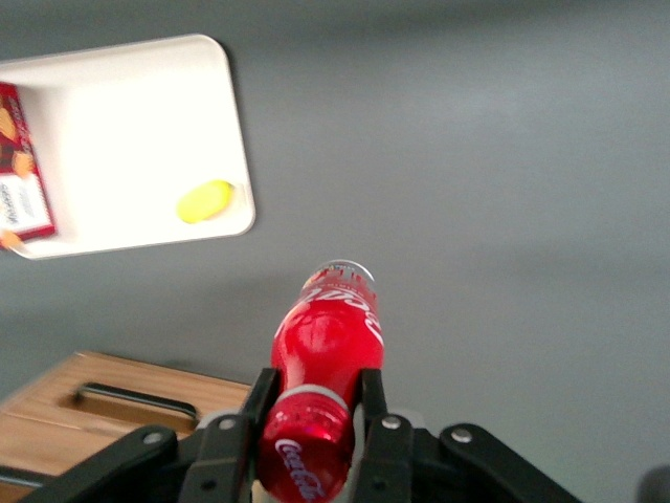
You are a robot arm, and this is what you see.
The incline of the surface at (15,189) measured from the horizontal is 75°.
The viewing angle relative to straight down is 14°.
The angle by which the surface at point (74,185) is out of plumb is 89°.
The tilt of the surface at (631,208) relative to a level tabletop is 0°.
